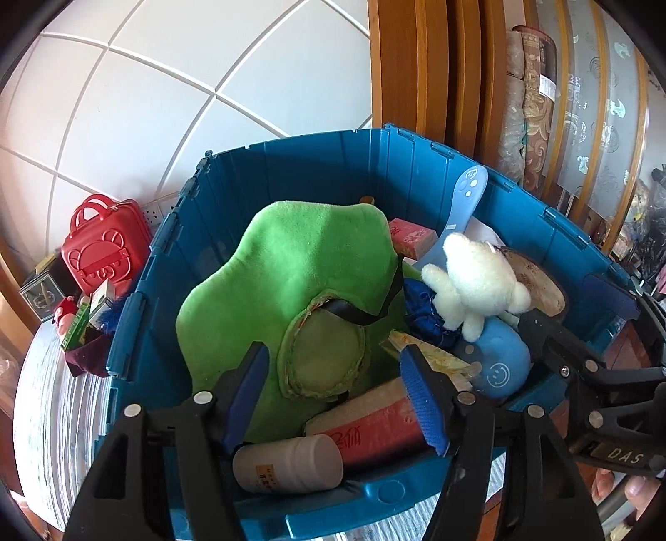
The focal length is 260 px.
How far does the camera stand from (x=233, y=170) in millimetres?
473

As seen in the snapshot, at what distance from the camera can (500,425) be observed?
6.2cm

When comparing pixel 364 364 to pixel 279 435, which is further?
pixel 364 364

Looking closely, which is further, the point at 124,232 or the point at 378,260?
the point at 124,232

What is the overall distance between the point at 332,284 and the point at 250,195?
1.436 ft

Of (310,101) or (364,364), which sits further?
(310,101)

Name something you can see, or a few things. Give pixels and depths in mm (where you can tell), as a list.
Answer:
- white bottle (288, 463)
- green plush (300, 275): 155 mm
- blue container (291, 167): 507 mm

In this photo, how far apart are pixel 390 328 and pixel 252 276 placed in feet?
0.39

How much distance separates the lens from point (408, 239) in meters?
0.38

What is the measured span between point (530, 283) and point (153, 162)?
0.87m

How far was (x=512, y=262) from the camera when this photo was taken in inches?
7.84

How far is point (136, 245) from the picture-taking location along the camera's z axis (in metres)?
0.54

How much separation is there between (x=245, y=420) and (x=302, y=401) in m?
0.11

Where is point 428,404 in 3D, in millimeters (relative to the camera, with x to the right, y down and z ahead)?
(34, 43, 79)

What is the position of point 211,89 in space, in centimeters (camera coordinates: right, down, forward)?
(-32.3, -51.5, 48.3)

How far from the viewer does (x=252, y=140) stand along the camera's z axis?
0.63 metres

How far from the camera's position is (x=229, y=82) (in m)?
0.49

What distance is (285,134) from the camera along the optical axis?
2.123 ft
